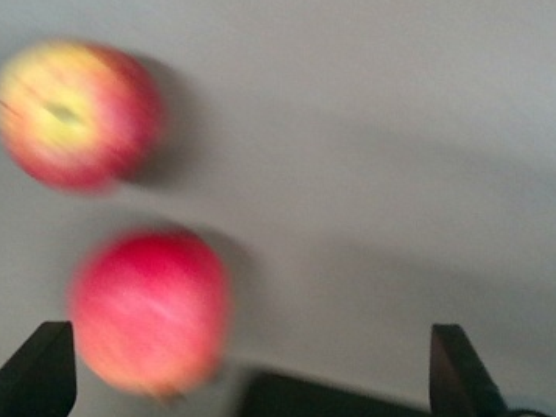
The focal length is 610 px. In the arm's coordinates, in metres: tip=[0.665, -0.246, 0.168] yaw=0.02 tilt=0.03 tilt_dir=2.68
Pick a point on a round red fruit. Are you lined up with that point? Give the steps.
Round red fruit: at (150, 308)
Spot straight below the gripper: (279, 218)
Gap right in the image ~ -0.057 m
Gap up in the image ~ -0.026 m
Image right, in the arm's axes = (cos(yaw), sin(yaw)) = (cos(0.02), sin(0.02)) = (1.000, 0.020)
Image up, in the arm's axes = (-sin(yaw), cos(yaw)) = (-0.020, 1.000)
Move = gap right * image right + gap up * image up = -0.057 * (1.000, 0.020) + (-0.026) * (-0.020, 1.000) = (-0.056, -0.027) m
New position = tip + move = (0.665, -0.246) + (-0.056, -0.027) = (0.609, -0.273) m
Length of the move = sqrt((-0.056)**2 + (-0.027)**2) = 0.062 m
Lined up (within 0.02 m)? 0.062 >= 0.02, so no
